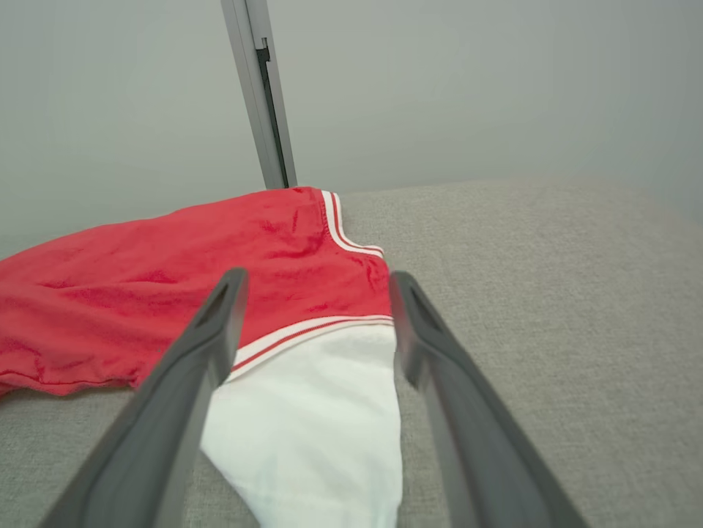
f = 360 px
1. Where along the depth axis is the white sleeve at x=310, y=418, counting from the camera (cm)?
Looks like 18.0cm.
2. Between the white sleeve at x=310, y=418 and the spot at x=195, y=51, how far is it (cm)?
Somewhere around 60.4cm.
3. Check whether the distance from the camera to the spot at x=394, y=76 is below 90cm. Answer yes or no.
Yes
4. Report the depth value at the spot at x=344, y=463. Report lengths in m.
Roughly 0.165m.
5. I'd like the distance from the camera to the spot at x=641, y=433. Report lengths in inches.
7.0in.
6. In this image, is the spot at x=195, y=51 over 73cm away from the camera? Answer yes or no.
No
